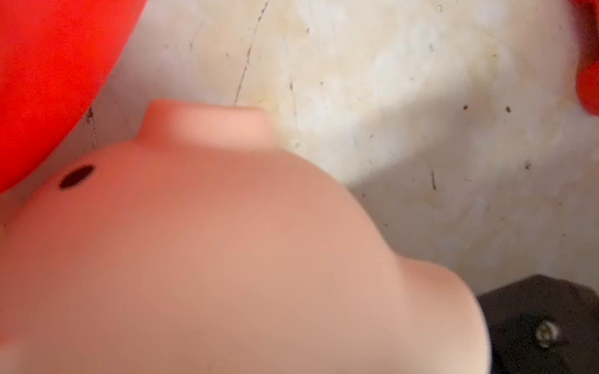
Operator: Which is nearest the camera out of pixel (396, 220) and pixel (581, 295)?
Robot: pixel (581, 295)
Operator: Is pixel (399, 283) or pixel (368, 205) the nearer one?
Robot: pixel (399, 283)
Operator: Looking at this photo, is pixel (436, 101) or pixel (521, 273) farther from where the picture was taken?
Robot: pixel (521, 273)
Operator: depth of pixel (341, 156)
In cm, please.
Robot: 18.4cm
